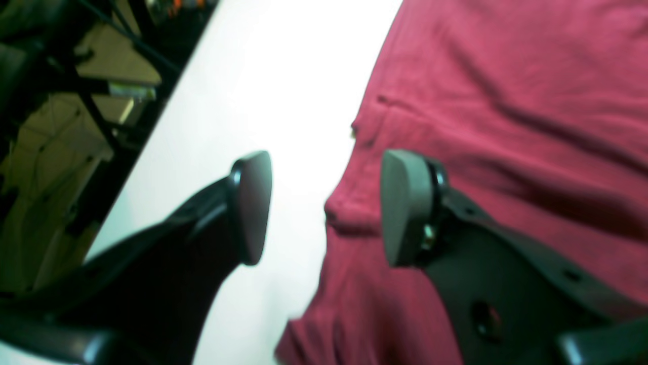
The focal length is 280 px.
Query: Does point (x=478, y=149) appear closer to the camera than point (x=350, y=71) in this picture?
Result: yes
Query: From where this photo was taken, how far away is the cloth at (x=505, y=101) in centimeters?
Result: Roughly 19.1 cm from the viewpoint.
Query: camera distance: point (x=370, y=161) less than point (x=555, y=194)?
Result: no
Query: Depth reading at point (x=456, y=290) in centimeters?
Result: 8.1 cm, roughly.
